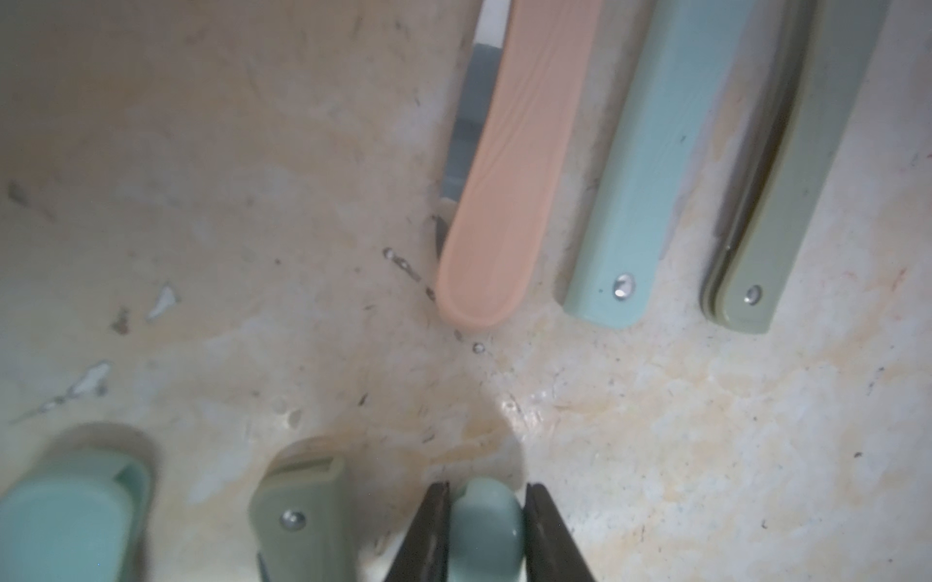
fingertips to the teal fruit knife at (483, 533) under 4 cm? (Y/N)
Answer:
Y
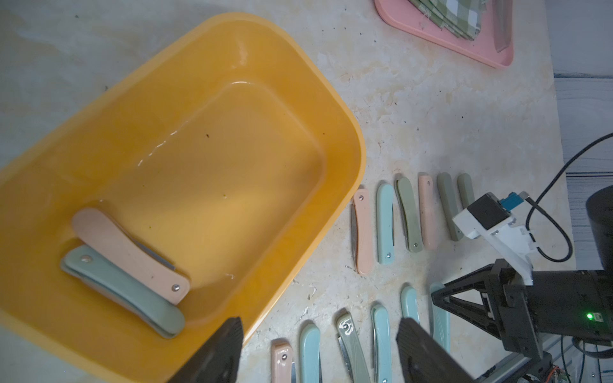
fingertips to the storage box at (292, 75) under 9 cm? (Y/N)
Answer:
N
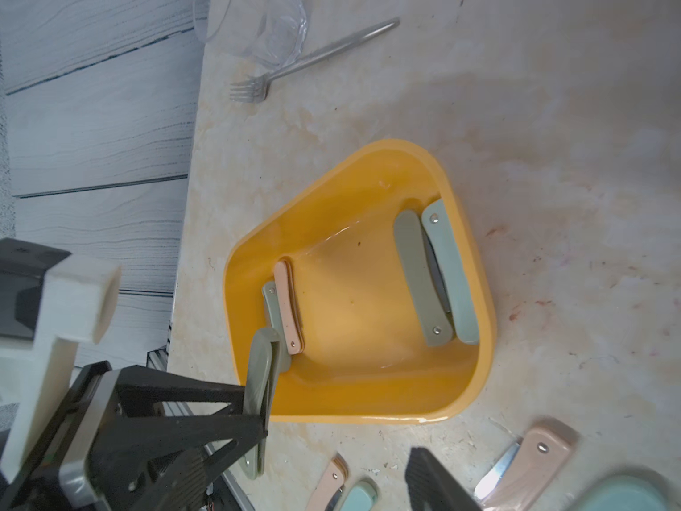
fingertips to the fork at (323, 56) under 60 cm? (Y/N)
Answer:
Y
